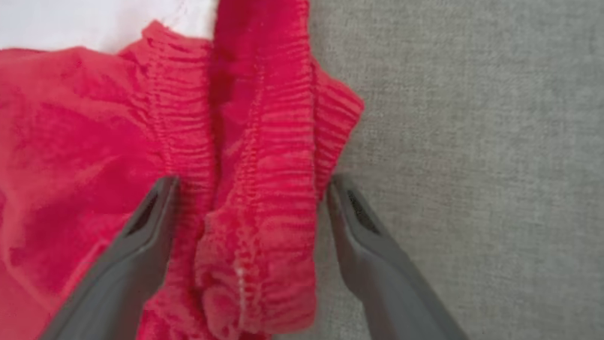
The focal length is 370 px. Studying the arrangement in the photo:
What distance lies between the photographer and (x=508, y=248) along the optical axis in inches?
3.98

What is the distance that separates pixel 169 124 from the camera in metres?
0.10

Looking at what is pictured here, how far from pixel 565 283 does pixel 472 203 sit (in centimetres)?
2.8

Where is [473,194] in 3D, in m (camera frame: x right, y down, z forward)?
(0.045, 0.006, 0.103)

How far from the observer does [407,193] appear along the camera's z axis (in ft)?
0.35

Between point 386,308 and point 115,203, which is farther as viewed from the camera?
point 115,203

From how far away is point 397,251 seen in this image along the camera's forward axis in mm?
82

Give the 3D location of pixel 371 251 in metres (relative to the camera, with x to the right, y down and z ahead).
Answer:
(0.014, 0.017, 0.081)

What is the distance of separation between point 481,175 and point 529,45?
3.8 cm

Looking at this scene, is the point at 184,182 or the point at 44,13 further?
the point at 44,13

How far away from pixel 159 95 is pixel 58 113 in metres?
0.04

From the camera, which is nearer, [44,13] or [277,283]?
[277,283]

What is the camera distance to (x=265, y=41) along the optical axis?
10.1 cm

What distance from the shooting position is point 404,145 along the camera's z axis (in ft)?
0.35

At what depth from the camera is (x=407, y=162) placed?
0.11 m

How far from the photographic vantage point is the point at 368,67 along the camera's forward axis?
112 millimetres

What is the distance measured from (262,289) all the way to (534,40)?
98 millimetres

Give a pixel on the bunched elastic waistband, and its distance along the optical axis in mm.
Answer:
(267, 103), 97 mm
